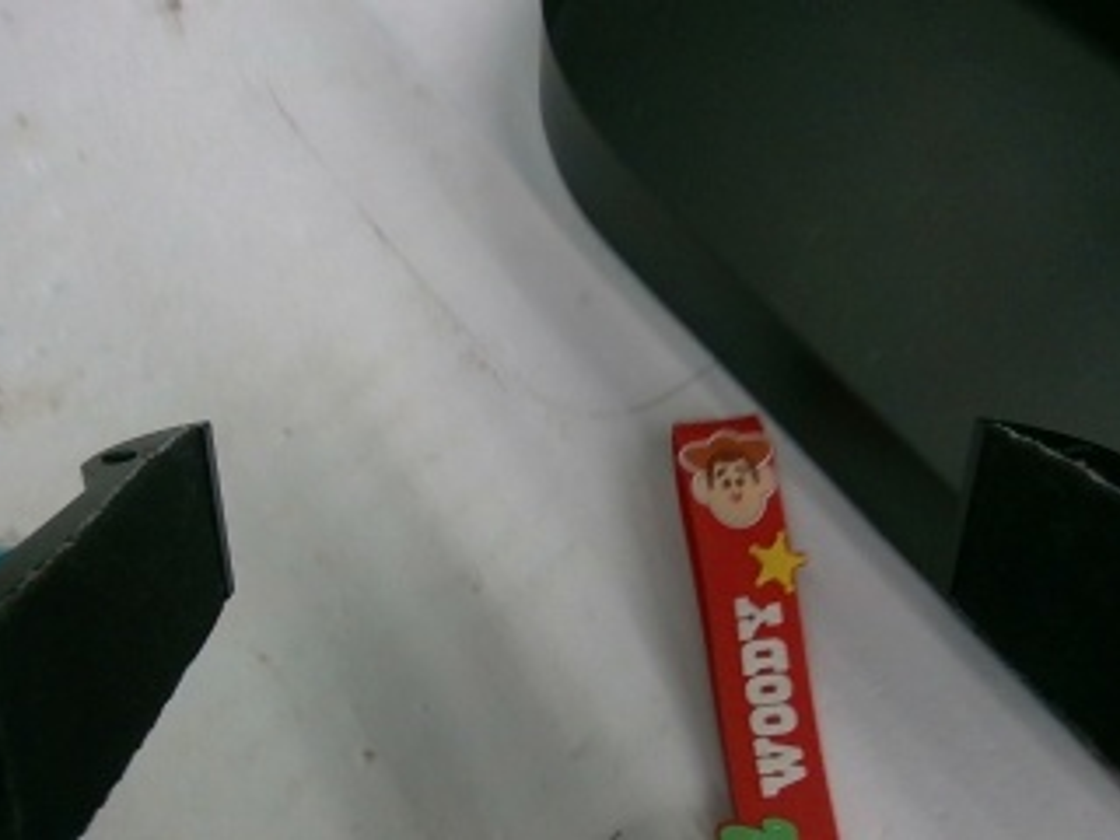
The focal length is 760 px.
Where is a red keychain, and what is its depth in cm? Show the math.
Location: (747, 561)
Opposite edges: (710, 637), (800, 626)
Size in the image = sqrt((800 - 710)**2 + (637 - 626)**2) = 91 px
Actual size ~ 1.6 cm
Depth = focal length * actual size / size in the image = 760 * 1.6 / 91 = 13.4 cm
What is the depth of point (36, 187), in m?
0.179
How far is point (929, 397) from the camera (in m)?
0.156
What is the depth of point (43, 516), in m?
0.152
